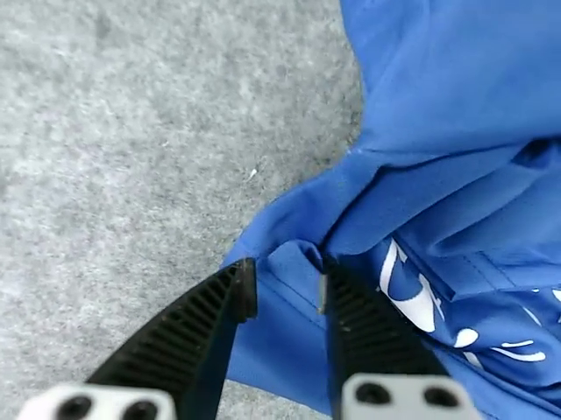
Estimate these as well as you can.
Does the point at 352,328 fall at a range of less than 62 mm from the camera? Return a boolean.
false
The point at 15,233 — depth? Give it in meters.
approximately 0.161 m
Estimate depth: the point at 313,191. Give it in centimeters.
approximately 13.1 cm
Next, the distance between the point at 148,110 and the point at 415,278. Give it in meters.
approximately 0.117 m
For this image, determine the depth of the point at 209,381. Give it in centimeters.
approximately 9.3 cm
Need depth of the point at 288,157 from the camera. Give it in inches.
approximately 6.1 in
